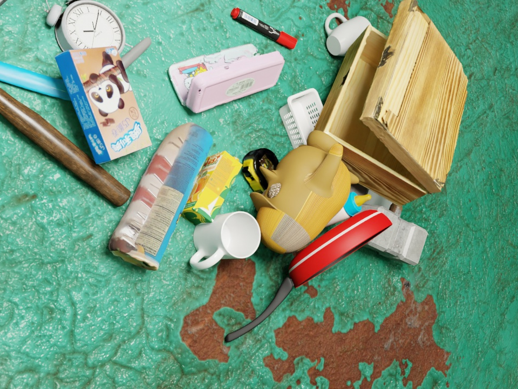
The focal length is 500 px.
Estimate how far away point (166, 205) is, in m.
0.72
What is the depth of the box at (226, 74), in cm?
87.1
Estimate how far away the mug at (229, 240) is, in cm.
79.8
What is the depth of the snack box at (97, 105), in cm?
69.3
